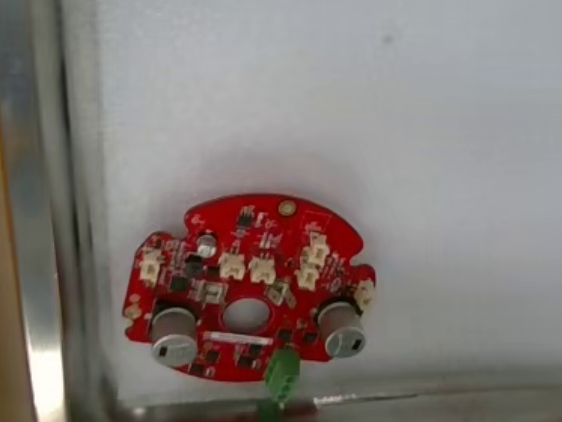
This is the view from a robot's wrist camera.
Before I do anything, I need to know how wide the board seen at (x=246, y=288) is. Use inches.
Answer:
3.6 in
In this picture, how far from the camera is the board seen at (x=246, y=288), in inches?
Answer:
8.6 in
